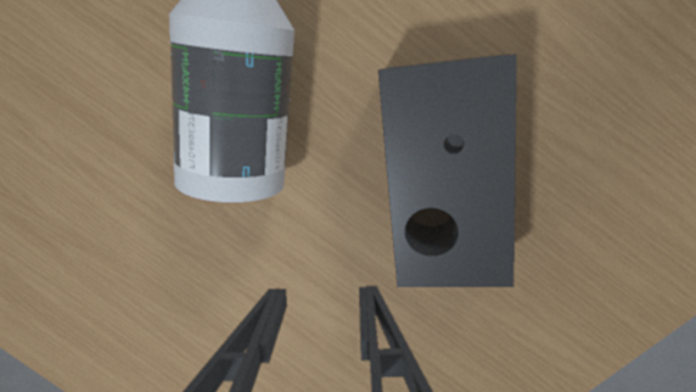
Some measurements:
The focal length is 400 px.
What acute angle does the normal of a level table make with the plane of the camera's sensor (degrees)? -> 68 deg
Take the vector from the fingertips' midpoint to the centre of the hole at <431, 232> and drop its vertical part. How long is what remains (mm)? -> 50 mm
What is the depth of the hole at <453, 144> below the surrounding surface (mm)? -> 6 mm
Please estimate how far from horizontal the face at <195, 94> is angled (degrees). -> 9 deg
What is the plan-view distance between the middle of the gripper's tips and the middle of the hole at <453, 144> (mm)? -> 44 mm
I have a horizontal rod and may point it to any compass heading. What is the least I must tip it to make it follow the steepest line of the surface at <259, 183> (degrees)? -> 55 deg
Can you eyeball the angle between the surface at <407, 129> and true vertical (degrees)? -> 90 deg
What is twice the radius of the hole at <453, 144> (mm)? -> 11 mm
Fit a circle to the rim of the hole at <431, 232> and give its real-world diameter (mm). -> 32 mm
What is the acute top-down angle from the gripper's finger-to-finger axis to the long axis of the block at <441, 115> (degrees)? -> 86 deg
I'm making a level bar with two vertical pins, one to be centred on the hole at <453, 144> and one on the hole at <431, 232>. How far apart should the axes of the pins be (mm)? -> 54 mm
